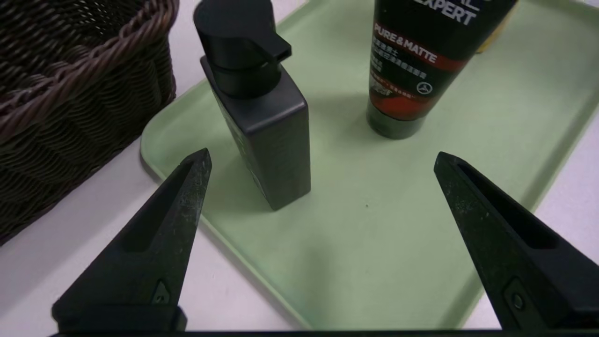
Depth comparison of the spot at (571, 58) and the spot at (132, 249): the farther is the spot at (571, 58).
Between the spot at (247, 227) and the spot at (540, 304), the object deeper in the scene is the spot at (247, 227).
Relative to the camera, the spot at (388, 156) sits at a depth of 9.3 in.
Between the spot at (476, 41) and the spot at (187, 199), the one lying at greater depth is the spot at (476, 41).
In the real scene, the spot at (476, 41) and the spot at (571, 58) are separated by 7.5 in, point to point.
